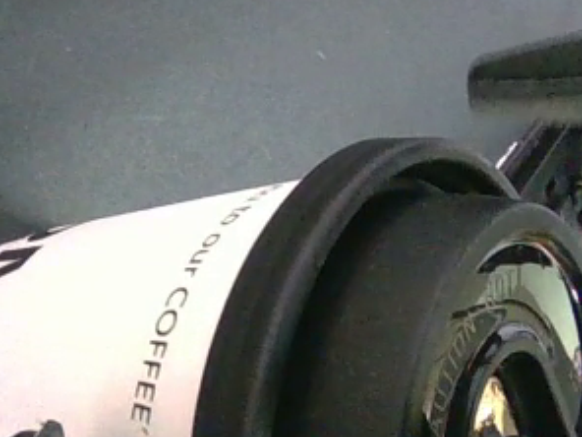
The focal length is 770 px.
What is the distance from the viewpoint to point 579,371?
124 mm

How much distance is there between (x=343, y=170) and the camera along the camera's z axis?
99mm

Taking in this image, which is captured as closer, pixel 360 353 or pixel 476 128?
pixel 360 353

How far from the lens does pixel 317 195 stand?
9.6cm

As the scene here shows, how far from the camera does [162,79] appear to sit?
21.8cm

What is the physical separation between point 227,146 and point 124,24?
49mm

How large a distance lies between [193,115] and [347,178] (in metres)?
0.137

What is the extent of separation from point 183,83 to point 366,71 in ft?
0.314

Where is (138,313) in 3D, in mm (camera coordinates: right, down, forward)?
(-21, 13, 105)

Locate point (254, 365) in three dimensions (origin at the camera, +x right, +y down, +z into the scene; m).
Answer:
(-0.004, 0.016, 0.085)

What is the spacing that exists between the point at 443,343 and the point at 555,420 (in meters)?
0.034

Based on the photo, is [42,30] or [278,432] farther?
[42,30]

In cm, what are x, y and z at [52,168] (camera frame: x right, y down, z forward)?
(-6.0, -1.2, 19.0)

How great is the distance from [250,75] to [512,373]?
0.525 feet

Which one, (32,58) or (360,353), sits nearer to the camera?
(360,353)

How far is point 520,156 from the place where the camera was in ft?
1.308

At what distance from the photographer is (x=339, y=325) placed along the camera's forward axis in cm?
8.9

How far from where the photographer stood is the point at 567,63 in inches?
3.70

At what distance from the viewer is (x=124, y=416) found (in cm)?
10.0

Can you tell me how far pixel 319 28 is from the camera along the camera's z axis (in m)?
0.274

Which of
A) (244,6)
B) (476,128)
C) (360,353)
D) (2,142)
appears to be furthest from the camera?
(476,128)

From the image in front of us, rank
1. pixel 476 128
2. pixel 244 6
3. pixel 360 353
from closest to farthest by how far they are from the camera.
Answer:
pixel 360 353, pixel 244 6, pixel 476 128

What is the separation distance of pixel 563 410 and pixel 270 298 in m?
0.053
